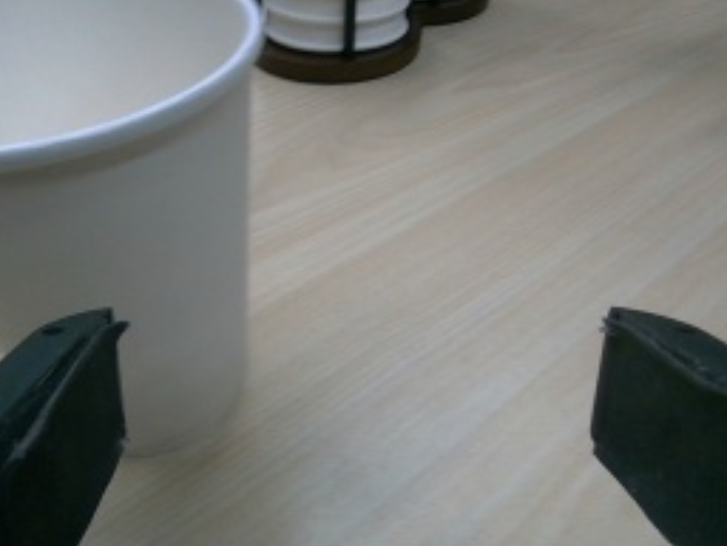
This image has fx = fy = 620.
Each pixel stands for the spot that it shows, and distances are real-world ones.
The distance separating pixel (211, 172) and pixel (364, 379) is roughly 0.099 meters.
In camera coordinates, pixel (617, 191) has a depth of 0.274 meters.
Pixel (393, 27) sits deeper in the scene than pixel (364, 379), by 0.151 meters.
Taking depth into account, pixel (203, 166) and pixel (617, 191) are 0.212 meters apart.
